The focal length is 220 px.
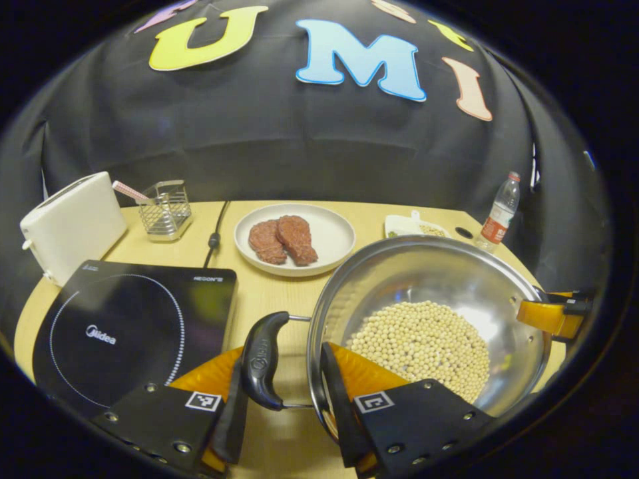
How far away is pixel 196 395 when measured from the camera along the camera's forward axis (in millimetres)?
55

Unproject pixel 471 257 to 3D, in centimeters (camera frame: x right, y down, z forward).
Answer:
(20.5, 2.5, 23.0)

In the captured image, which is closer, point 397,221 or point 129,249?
point 129,249

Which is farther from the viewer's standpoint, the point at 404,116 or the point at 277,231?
the point at 404,116

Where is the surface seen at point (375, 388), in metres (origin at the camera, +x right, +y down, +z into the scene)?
(0.030, 0.080, 0.075)

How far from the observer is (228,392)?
0.068 meters

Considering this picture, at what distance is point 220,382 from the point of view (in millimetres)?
76

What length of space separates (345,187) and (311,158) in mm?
134

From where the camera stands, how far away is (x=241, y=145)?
46.5 cm

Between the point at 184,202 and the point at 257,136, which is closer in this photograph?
the point at 184,202

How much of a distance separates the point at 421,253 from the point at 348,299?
114 mm

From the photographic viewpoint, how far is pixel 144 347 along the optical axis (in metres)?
0.121

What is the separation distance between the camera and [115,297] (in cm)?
15.5

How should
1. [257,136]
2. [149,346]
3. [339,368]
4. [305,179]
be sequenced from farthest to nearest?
[305,179]
[257,136]
[149,346]
[339,368]

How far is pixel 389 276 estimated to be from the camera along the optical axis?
0.760 feet

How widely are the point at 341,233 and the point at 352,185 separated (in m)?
0.248

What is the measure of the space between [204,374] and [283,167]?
0.540 meters

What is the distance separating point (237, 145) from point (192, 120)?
149 mm

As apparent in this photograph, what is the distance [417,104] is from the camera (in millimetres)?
448

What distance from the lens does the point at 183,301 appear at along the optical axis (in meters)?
0.181

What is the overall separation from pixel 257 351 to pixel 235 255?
0.882 ft

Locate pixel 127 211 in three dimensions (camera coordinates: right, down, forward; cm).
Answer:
(-57.2, -10.5, 44.2)

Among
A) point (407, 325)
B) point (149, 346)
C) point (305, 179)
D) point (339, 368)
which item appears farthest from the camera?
point (305, 179)
